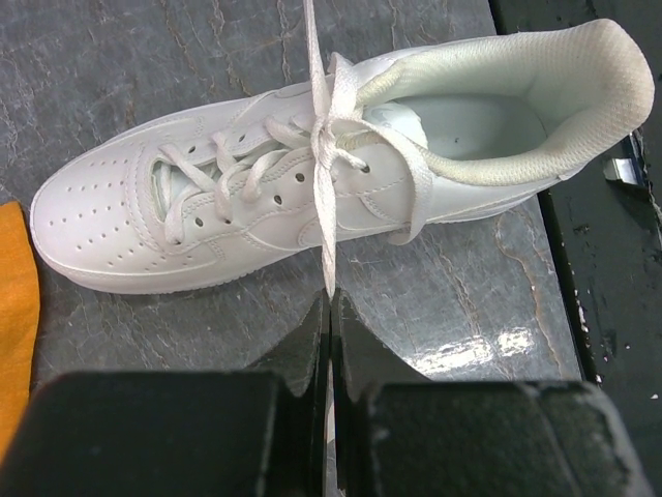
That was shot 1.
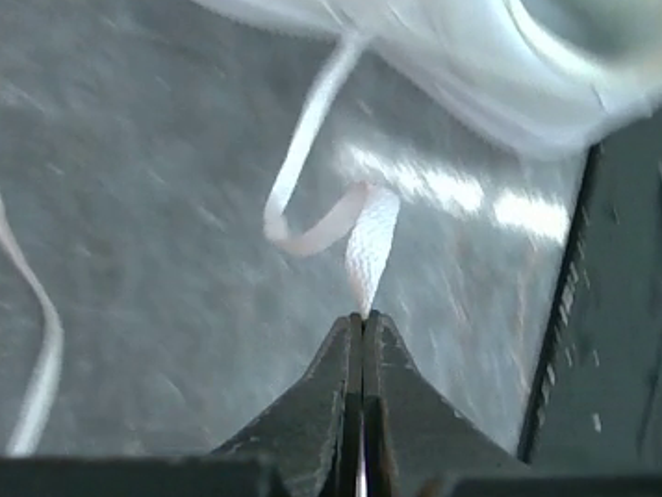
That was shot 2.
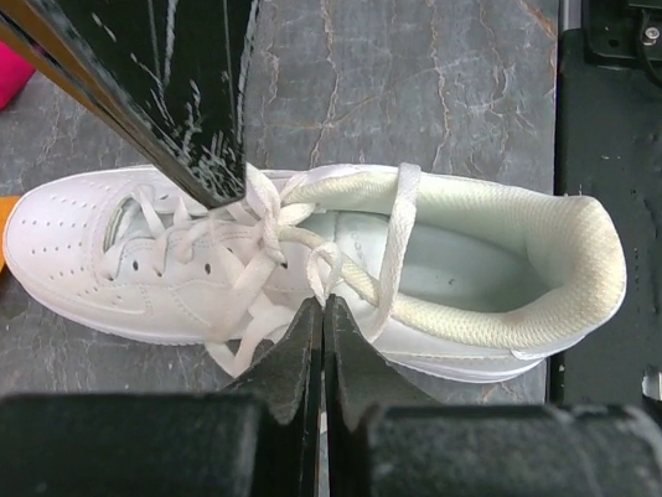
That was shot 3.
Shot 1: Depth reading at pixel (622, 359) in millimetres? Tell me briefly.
252 millimetres or so.
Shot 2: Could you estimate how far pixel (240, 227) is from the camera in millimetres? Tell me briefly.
Approximately 350 millimetres.
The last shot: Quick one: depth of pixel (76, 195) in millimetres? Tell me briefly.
237 millimetres from the camera.
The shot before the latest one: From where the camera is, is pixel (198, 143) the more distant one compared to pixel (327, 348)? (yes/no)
Yes
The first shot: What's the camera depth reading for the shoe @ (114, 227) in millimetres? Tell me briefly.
The depth is 187 millimetres.
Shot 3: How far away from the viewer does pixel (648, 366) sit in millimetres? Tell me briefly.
Its depth is about 245 millimetres.
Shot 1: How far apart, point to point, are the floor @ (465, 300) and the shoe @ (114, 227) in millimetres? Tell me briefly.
Around 199 millimetres.
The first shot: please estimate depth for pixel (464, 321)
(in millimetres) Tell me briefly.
Roughly 251 millimetres.
